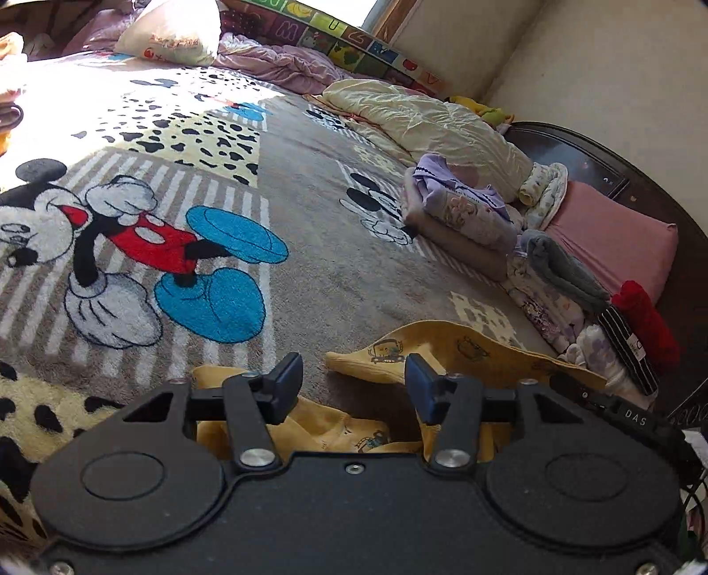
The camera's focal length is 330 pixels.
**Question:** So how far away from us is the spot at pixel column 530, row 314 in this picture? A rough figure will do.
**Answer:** 0.58 meters.

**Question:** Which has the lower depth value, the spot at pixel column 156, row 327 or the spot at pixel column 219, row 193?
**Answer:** The spot at pixel column 156, row 327.

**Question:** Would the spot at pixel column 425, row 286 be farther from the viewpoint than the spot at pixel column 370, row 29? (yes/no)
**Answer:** No.

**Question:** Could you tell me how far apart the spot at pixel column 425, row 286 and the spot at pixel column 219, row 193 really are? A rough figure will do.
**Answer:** 0.30 meters.

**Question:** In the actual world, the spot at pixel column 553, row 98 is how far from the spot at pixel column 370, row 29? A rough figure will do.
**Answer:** 1.08 meters.

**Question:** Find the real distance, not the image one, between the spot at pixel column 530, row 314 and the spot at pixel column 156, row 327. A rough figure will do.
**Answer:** 0.61 meters.

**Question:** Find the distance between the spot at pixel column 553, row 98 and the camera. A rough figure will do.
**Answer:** 1.32 meters.

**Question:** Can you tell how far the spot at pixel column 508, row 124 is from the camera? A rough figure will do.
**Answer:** 1.46 meters.

